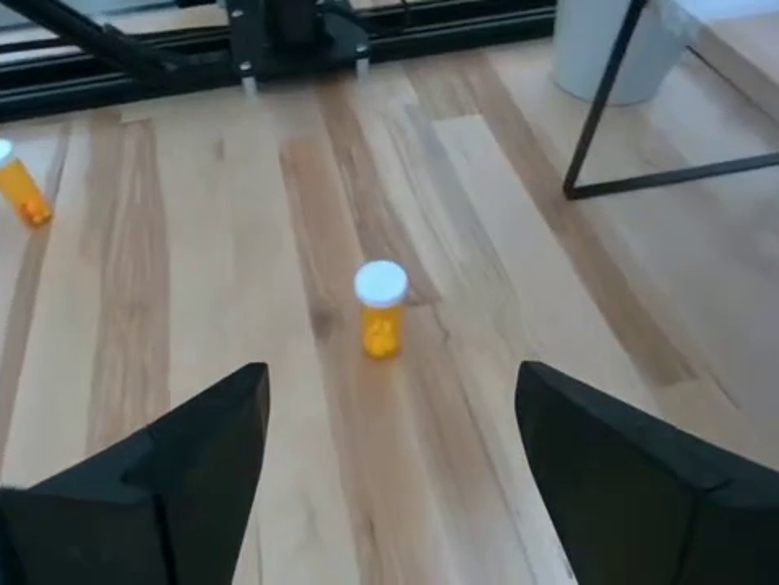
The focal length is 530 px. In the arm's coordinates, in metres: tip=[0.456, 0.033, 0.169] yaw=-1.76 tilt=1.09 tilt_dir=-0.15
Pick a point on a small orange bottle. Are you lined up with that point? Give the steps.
Small orange bottle: at (378, 309)
Going straight down, the gripper lands: below the image
Offset right in the image ≈ -0.003 m
Offset up in the image ≈ 0.117 m
Image right, in the arm's axes = (cos(yaw), sin(yaw)) = (cos(-1.76), sin(-1.76)) = (-0.188, -0.982)
Image up, in the arm's axes = (-sin(yaw), cos(yaw)) = (0.982, -0.188)
Move = offset right × image right + offset up × image up = -0.003 × (-0.188, -0.982) + 0.117 × (0.982, -0.188) = (0.115, -0.019) m
Target = tip + move = (0.456, 0.033) + (0.115, -0.019) = (0.571, 0.014) m
Length of the move = √(0.115² + (-0.019)²) = 0.117 m
Lined up (within 0.02 m)? 0.117 ≥ 0.02, so no
